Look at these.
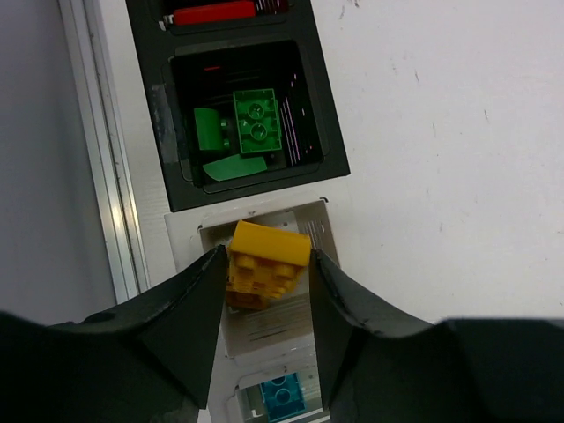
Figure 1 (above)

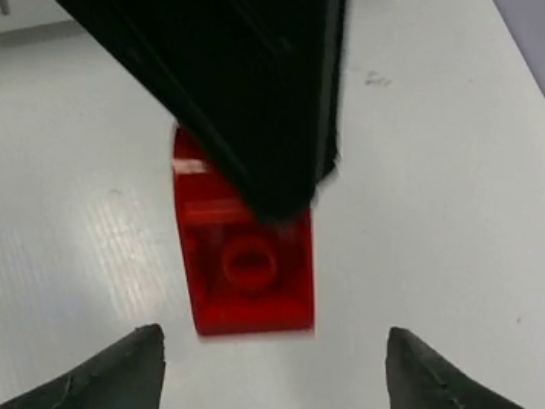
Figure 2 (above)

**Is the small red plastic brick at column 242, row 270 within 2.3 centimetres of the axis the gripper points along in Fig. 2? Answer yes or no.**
yes

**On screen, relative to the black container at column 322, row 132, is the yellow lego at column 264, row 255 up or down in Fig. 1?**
down

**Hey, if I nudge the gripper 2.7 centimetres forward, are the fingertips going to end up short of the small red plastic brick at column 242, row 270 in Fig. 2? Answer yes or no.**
no

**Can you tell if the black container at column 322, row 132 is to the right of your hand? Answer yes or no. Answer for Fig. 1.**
yes

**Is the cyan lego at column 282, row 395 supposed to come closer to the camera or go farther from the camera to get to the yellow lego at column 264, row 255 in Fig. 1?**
closer

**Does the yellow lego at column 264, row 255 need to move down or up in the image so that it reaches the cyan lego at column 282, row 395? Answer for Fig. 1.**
down

